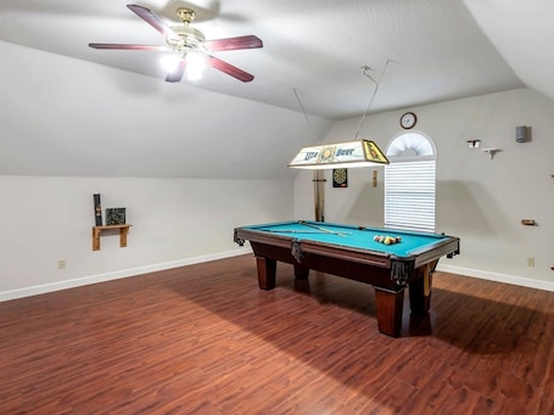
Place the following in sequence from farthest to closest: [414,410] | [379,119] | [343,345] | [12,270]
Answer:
1. [379,119]
2. [12,270]
3. [343,345]
4. [414,410]

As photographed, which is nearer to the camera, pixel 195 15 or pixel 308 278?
pixel 195 15

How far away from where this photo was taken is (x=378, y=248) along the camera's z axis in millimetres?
3116

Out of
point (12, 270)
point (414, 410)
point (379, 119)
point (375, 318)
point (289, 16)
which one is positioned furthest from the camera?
point (379, 119)

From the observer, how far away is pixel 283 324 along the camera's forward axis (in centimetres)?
341

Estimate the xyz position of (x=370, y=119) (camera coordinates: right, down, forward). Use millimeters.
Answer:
(1805, -1684, 5913)

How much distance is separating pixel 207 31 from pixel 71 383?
3006 millimetres

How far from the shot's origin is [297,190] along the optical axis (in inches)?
301

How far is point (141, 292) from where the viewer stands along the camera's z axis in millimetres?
4565

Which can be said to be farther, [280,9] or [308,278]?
[308,278]

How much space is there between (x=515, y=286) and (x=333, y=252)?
3.01 m

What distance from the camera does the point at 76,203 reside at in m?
4.90

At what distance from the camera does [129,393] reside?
2.42m

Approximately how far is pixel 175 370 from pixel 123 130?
330 cm

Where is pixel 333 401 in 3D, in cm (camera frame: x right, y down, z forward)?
(39, 129, 222)

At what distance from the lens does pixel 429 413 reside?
204 centimetres

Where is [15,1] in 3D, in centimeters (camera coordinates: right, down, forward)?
(-194, -154, 245)

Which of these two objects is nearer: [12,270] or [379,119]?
[12,270]

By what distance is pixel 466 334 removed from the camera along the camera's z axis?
304 centimetres

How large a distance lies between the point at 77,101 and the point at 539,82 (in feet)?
17.1

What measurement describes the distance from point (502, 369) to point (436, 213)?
3.11m

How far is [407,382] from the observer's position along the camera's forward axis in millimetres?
2360

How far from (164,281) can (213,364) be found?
2590 millimetres
